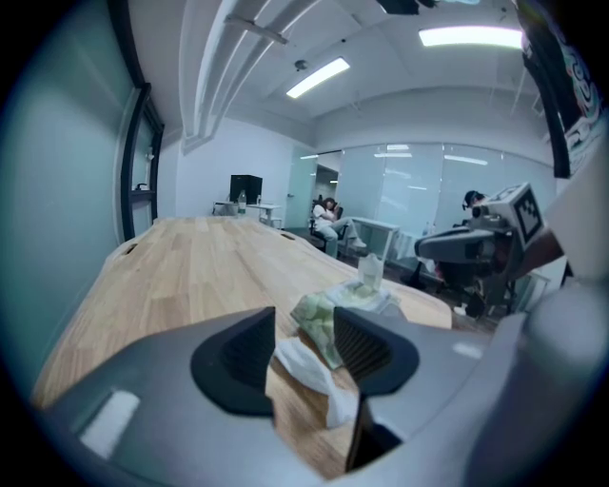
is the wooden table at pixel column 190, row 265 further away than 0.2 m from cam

Yes.

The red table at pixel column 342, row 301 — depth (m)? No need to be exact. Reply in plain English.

I don't see the red table anywhere in the frame.

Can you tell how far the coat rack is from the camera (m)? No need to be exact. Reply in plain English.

This photo doesn't show any coat rack.

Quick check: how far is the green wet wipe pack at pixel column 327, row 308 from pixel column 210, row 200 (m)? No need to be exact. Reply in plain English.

Just about 3.2 m.

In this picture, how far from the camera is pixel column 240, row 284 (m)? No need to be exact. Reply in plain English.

0.3 m, roughly.

